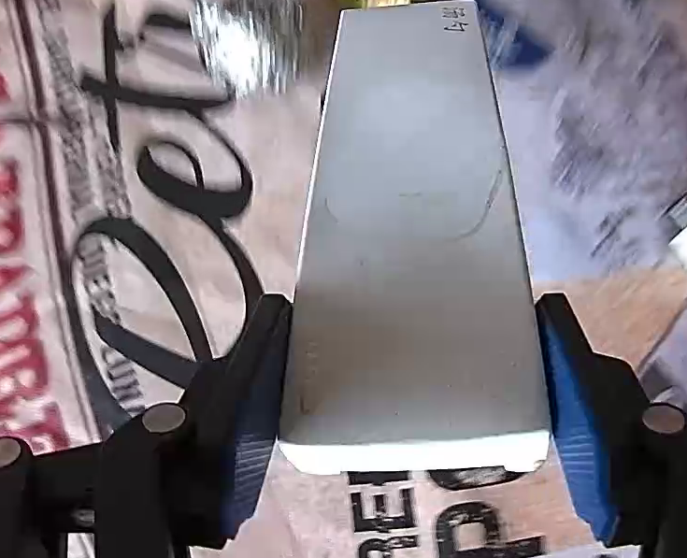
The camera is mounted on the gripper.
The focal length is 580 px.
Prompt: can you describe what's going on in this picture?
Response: a long, pale box-like object sits between two black gripper fingers with blue pads. below it is a printed surface with big black lettering, some red text and patches of pink, tan and bluish grey. something shiny and silvery is partly visible near the top.

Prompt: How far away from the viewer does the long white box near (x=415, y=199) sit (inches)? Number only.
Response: 5

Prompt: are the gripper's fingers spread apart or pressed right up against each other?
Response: spread apart

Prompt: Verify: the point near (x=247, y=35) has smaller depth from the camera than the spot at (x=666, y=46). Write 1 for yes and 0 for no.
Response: 1

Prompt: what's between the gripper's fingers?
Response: a long white box-like object with some scuffs on it is between the fingers.

